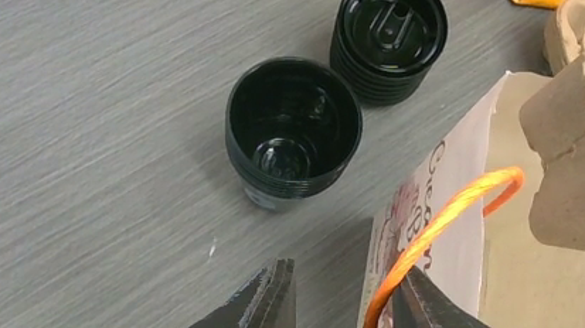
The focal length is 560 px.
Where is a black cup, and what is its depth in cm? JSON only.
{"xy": [293, 115], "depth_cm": 41.9}
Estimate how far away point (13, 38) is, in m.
0.459
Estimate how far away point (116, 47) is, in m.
0.478
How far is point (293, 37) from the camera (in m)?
0.520
